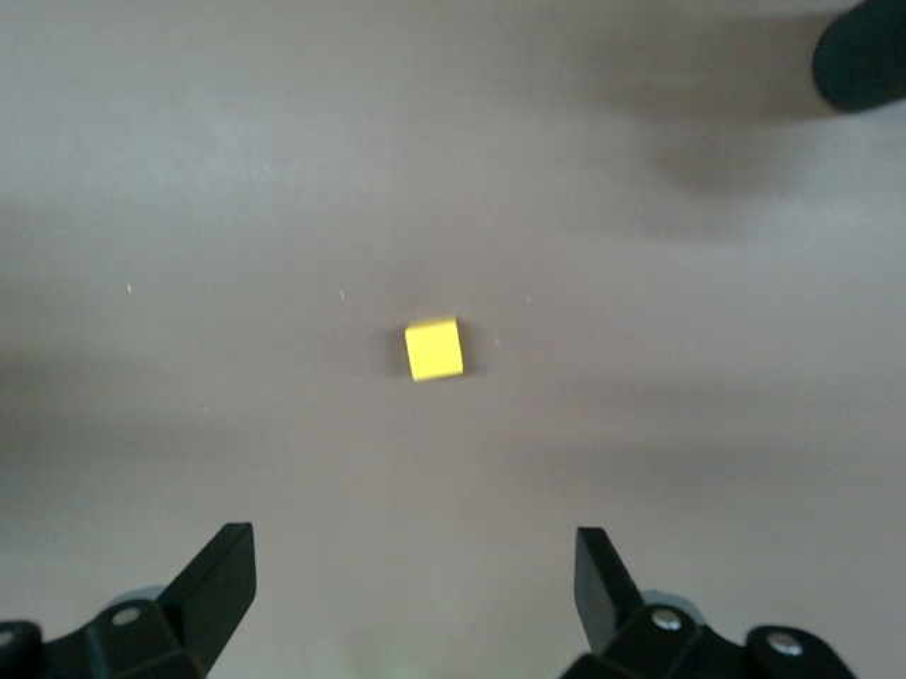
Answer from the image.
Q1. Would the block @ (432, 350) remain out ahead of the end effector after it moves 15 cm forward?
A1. yes

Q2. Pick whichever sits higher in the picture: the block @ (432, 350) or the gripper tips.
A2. the block @ (432, 350)

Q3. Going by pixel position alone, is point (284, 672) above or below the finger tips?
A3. below

